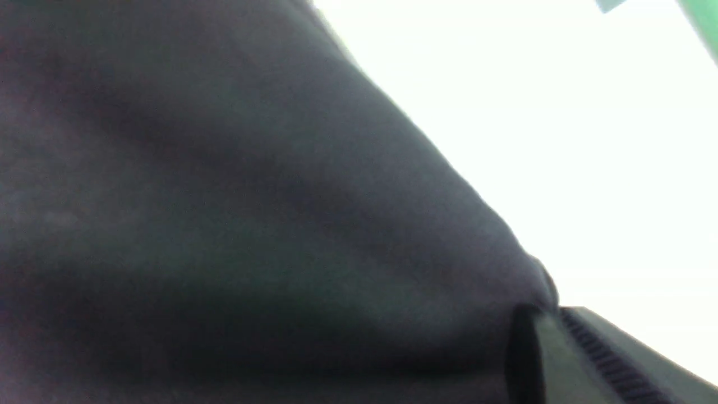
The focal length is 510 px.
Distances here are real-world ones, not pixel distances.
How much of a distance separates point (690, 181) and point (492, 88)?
8.2cm

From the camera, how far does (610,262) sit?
0.17m

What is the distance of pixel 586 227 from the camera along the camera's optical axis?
0.17 m

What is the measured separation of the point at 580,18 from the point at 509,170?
6.7 centimetres

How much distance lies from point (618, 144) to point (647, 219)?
0.091ft

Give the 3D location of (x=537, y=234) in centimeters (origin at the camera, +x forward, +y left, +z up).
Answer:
(16.4, -5.4, -0.7)

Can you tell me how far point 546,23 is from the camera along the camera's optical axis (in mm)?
180

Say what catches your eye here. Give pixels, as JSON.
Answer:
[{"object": "fabric", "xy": [224, 197]}]

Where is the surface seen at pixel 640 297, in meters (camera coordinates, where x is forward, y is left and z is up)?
(0.170, -0.090, -0.029)

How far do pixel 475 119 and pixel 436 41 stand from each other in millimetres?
29

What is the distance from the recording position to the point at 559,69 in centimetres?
17.8

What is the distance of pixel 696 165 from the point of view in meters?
0.19

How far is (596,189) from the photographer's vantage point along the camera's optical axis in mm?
173

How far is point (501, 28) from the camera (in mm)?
175

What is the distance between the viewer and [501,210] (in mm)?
163
